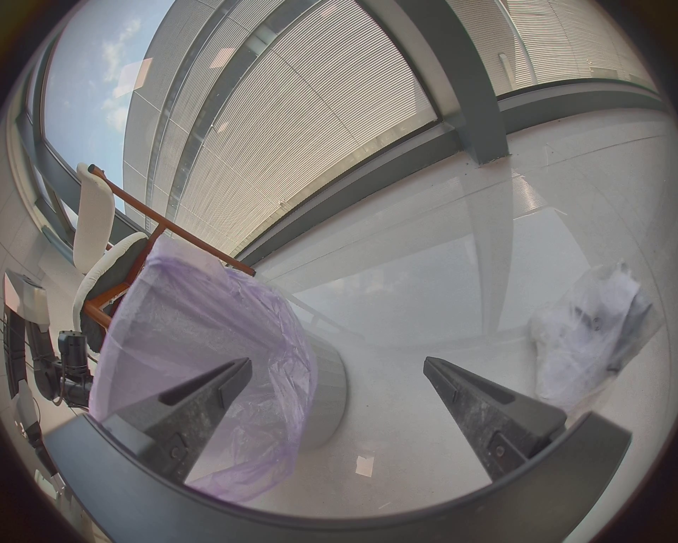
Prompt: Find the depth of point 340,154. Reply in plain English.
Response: Point 340,154 is at a depth of 0.434 m.

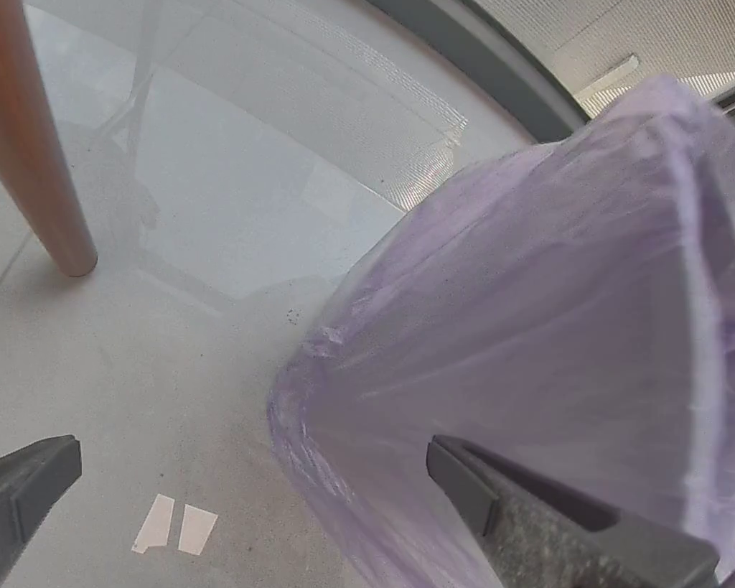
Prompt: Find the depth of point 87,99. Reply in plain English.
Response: Point 87,99 is at a depth of 0.209 m.

